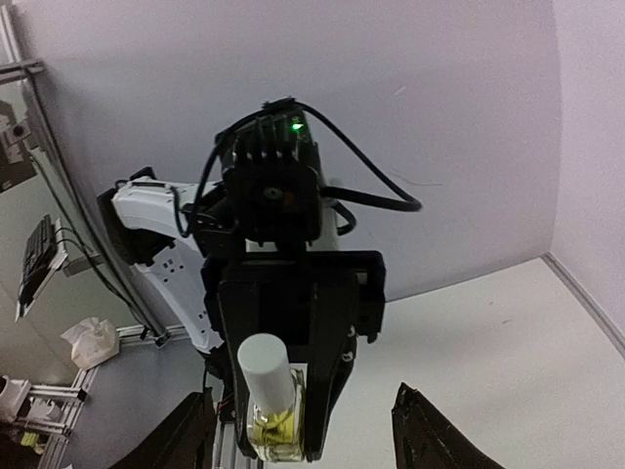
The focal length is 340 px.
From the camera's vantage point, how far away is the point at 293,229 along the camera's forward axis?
5.64 inches

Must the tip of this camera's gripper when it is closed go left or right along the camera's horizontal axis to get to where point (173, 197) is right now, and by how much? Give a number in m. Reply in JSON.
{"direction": "left", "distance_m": 0.143}

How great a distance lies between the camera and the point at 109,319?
34.19 inches

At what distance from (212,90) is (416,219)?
47.5 centimetres

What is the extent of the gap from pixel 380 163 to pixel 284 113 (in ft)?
1.41

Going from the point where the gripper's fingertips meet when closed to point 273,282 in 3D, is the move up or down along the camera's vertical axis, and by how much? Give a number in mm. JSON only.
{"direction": "up", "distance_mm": 27}

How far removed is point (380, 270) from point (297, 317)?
0.05m

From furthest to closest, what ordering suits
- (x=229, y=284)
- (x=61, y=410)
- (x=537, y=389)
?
(x=61, y=410), (x=537, y=389), (x=229, y=284)

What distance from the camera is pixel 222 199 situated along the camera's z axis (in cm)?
30.1

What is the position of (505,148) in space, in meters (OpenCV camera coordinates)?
(0.414, -0.181, 0.598)

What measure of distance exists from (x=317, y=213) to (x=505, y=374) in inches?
22.76

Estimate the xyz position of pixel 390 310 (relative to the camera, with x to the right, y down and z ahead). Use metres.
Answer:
(0.192, 0.169, 0.734)

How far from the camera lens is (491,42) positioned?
492 millimetres

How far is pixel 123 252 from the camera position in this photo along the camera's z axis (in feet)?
1.44

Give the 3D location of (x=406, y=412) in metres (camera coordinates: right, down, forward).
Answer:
(0.031, 0.053, 0.089)

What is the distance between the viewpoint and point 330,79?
540 millimetres

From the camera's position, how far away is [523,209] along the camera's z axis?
2.199 ft

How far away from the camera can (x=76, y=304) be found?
1.28 metres

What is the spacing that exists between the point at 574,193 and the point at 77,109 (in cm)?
107.7

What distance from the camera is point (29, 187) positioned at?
0.99 metres

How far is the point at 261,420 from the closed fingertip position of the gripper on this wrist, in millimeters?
34

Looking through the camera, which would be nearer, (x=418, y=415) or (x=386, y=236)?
(x=418, y=415)

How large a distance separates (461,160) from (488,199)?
0.12 m

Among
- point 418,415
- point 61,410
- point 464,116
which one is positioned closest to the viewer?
point 418,415

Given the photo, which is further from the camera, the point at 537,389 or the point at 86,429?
the point at 86,429

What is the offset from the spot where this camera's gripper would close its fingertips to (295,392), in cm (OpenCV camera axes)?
(-0.6, 1.0, 2.9)

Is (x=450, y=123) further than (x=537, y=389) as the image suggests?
Yes
